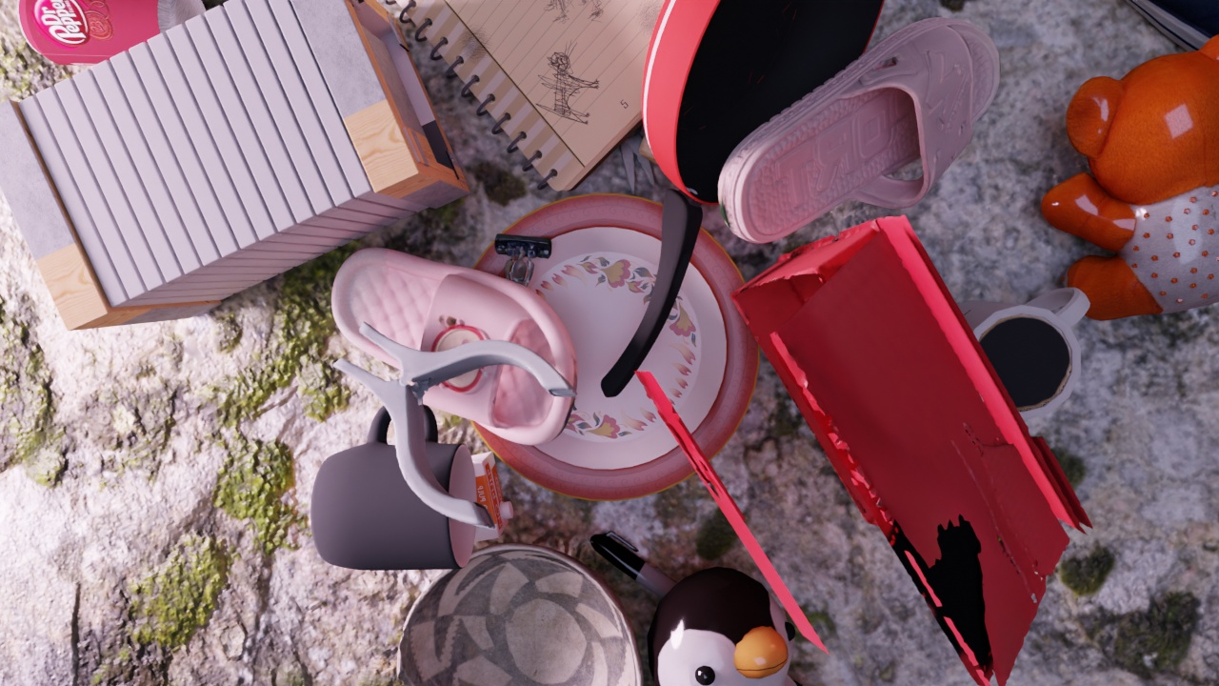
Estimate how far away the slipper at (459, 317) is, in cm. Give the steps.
Edge pixels: (334, 279), (576, 384)
Physical span parallel to the image plane ≈ 18.7 cm
Span in pixels = √((576 - 334)² + (384 - 279)²) = 264 px
Focal length ≈ 870 px
Distance = focal length · physical span / span in pixels = 870 · 18.7 / 264 = 61.6 cm
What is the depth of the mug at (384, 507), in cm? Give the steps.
Edge pixels: (312, 490), (475, 490)
Physical span parallel to the image plane ≈ 11.4 cm
Span in pixels = 475 - 312 = 163 px
Distance = focal length · physical span / span in pixels = 870 · 11.4 / 163 = 60.8 cm
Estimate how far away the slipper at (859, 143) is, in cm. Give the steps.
Edge pixels: (735, 235), (997, 51)
Physical span parallel to the image plane ≈ 20.6 cm
Span in pixels = √((997 - 735)² + (235 - 51)²) = 320 px
Distance = focal length · physical span / span in pixels = 870 · 20.6 / 320 = 56.0 cm
